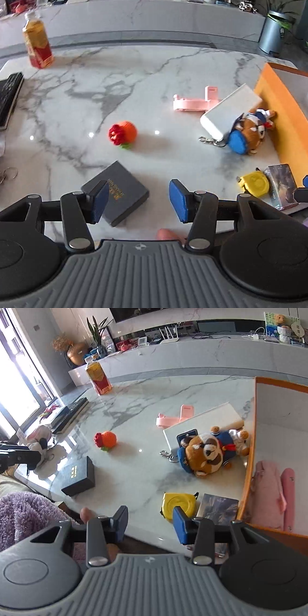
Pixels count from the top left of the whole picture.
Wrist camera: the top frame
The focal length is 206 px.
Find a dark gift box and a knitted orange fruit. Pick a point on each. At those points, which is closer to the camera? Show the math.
Dark gift box: pixel (123, 196), depth ≈ 28.4 cm
Knitted orange fruit: pixel (123, 133), depth ≈ 34.4 cm
Depths: 28.4 < 34.4
Closer to the camera: dark gift box
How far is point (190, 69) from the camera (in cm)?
54.3
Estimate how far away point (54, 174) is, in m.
0.33
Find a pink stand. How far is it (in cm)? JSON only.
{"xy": [192, 105], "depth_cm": 41.1}
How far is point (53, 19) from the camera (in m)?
1.54
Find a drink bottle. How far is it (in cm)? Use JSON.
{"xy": [38, 43], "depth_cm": 48.7}
